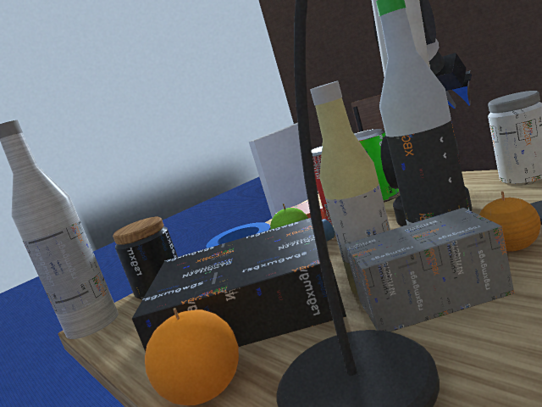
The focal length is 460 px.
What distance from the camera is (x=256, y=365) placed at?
0.44 m

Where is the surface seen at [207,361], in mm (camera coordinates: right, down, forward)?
(-53, 131, 379)

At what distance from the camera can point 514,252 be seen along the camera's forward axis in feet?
1.65

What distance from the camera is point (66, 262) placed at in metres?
0.61

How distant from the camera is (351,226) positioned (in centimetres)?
48.4

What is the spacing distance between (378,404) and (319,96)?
0.951 feet

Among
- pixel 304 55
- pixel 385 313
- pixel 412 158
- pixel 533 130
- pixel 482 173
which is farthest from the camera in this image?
pixel 482 173

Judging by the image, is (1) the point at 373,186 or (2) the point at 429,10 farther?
(2) the point at 429,10

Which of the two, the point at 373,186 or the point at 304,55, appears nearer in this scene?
the point at 304,55

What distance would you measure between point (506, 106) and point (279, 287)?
1.452 ft

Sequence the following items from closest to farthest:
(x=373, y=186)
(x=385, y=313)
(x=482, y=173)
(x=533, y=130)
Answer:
1. (x=385, y=313)
2. (x=373, y=186)
3. (x=533, y=130)
4. (x=482, y=173)

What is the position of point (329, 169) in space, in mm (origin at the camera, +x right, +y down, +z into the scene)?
(61, -36, 478)

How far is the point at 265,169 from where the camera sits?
2773 mm

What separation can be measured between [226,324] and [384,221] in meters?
0.20

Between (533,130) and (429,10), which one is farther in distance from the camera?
(429,10)

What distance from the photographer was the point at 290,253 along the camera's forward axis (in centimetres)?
51.2

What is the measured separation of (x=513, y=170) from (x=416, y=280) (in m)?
0.37

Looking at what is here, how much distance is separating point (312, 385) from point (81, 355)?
13.97 inches

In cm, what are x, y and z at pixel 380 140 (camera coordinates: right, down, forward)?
(18.7, -10.8, 78.1)

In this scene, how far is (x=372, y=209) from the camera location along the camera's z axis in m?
0.48

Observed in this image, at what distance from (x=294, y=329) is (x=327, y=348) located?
0.08 metres

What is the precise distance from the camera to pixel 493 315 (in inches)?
16.01

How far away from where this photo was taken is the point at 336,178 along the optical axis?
472mm
